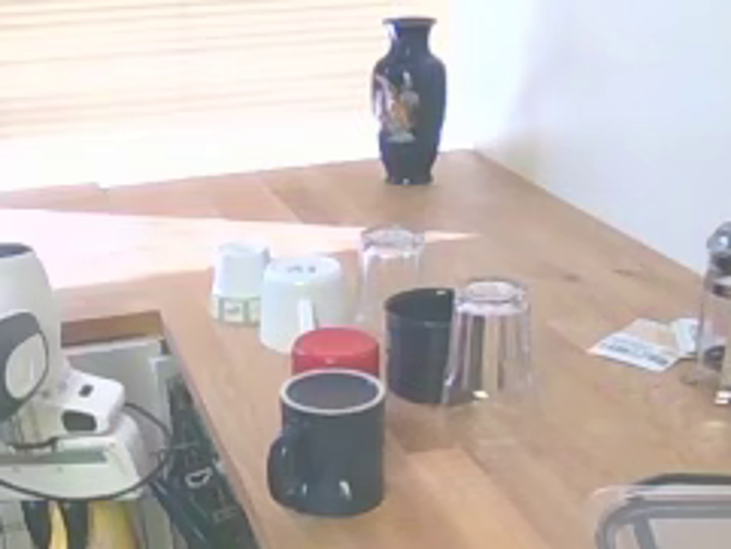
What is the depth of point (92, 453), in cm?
110.7
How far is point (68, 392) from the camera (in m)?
1.086
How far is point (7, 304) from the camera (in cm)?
99.8
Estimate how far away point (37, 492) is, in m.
1.149
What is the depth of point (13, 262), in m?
1.024
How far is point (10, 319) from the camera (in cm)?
97.8
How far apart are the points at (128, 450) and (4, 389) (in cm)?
17.9
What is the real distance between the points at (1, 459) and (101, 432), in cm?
11.5
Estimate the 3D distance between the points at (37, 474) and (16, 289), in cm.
20.3
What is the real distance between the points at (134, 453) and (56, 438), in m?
0.077
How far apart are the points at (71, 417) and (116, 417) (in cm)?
5.1
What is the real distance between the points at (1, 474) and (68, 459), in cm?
7.3
